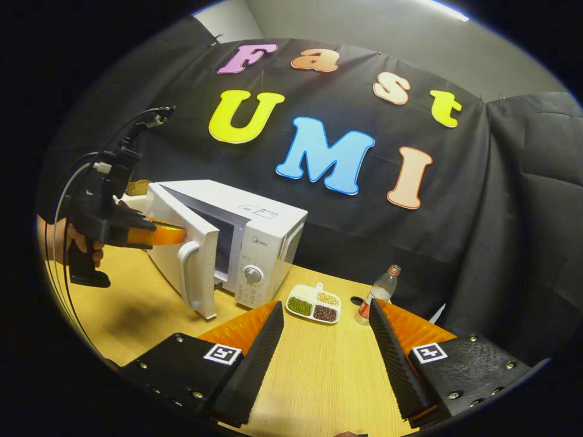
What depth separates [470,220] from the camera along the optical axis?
57.6 centimetres

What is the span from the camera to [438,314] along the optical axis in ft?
2.205

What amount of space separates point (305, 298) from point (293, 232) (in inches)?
9.42

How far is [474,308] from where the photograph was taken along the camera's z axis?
1.292ft

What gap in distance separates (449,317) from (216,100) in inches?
60.47

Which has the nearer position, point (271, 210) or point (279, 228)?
point (279, 228)

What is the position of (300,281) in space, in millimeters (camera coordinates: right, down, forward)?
(27, 250, 642)

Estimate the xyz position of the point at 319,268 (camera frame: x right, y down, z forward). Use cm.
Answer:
(11.9, 24.8, 80.9)

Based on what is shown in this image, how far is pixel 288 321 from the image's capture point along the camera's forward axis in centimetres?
42.7

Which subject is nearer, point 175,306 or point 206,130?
point 175,306

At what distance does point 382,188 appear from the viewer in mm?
688

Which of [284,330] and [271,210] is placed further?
[271,210]

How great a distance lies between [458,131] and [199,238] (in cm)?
102.3

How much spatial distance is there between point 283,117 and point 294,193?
374 mm

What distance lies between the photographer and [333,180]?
0.726m

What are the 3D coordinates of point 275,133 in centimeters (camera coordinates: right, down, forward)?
(-8.0, -39.9, 73.4)

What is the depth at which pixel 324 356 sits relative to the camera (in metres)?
0.319

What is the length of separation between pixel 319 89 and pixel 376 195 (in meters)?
0.583

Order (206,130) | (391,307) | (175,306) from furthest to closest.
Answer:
(206,130)
(175,306)
(391,307)

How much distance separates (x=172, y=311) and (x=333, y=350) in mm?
386

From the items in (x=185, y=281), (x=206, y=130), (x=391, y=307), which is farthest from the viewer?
(x=206, y=130)

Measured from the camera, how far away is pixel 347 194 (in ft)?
2.374

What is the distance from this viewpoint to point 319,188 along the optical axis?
29.28 inches
